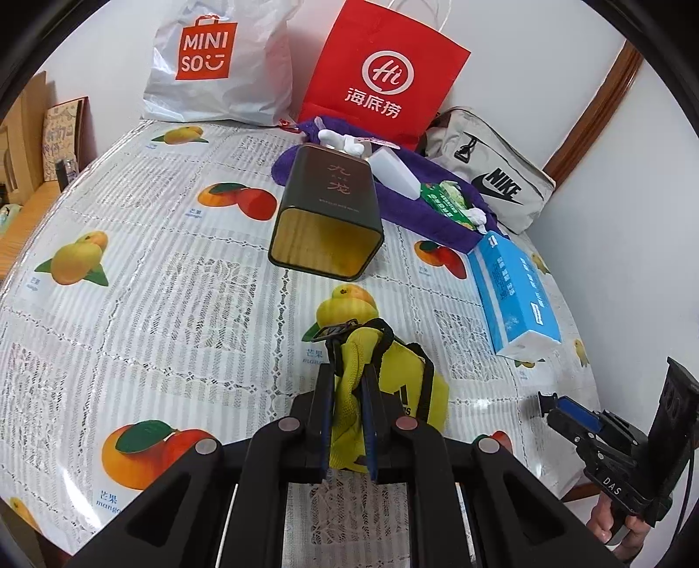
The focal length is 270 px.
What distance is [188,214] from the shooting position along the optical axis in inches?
8.19

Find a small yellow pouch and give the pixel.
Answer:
(400, 365)

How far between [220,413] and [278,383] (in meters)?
0.042

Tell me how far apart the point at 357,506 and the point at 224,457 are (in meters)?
0.113

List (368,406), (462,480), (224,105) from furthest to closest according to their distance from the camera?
1. (224,105)
2. (368,406)
3. (462,480)

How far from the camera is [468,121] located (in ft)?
1.351

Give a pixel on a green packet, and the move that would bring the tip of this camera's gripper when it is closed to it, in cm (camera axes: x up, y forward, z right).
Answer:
[441,203], offset (19.4, 25.8, 15.5)

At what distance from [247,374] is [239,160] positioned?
0.867 feet

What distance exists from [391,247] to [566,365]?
0.353 metres

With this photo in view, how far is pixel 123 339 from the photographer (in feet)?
0.431

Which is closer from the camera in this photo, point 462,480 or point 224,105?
point 462,480

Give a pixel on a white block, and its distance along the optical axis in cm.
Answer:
(393, 173), 31.4 cm

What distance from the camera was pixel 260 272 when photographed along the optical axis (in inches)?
8.12

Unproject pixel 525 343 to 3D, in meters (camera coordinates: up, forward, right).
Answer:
(-0.043, 0.240, 0.195)

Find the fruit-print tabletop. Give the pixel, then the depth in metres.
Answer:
[153,315], 0.149 metres

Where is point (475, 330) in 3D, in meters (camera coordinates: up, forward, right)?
(-0.029, 0.270, 0.144)

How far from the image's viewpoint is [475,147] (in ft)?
1.403

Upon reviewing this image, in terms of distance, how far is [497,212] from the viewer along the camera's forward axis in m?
0.498

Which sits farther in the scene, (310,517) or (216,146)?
(216,146)

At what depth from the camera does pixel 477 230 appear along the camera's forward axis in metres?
0.381

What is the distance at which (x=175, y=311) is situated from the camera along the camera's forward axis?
15.8cm
